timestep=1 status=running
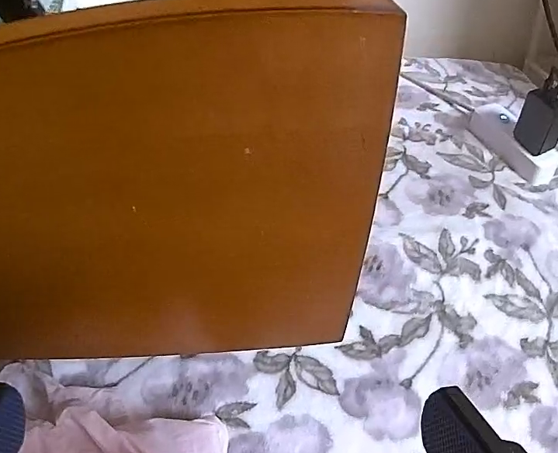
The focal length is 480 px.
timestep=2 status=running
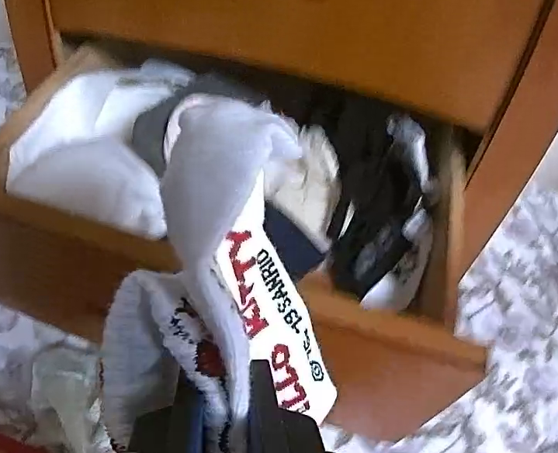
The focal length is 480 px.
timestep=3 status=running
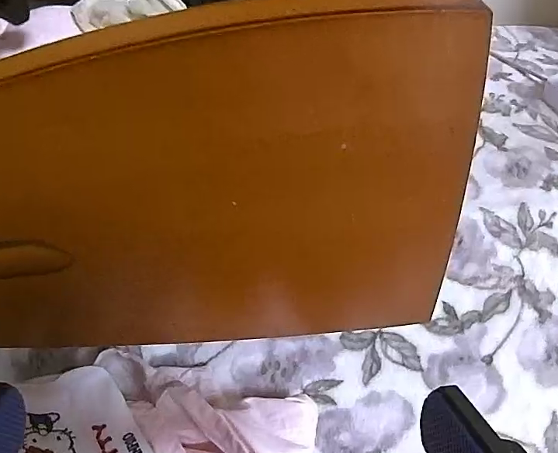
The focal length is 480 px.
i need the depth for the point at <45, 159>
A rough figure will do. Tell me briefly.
Roughly 13 cm.
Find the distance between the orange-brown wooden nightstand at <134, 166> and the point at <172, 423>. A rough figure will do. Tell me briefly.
Close to 17 cm.
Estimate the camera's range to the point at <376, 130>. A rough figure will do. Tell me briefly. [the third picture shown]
Close to 13 cm.
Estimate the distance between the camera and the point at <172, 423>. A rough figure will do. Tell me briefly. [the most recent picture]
Around 25 cm.
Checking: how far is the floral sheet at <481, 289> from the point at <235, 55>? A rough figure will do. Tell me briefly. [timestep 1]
approx 34 cm
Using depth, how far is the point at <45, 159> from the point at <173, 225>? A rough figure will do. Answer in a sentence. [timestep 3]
The distance is about 5 cm.
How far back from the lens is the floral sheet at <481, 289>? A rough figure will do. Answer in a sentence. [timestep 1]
It's 38 cm away.
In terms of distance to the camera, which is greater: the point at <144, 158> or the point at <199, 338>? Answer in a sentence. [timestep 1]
That would be the point at <199, 338>.
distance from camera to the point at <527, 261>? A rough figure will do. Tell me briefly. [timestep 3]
Estimated at 36 cm.
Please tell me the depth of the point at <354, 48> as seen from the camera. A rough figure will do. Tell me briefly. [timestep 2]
Close to 32 cm.
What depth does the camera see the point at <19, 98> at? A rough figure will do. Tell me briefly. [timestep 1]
About 11 cm from the camera.
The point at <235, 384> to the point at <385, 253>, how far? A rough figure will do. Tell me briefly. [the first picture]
Just about 17 cm.
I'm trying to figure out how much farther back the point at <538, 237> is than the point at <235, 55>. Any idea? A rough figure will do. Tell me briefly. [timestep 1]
About 31 cm further away.
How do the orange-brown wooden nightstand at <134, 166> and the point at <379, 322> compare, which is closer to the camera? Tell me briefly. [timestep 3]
Going with the orange-brown wooden nightstand at <134, 166>.
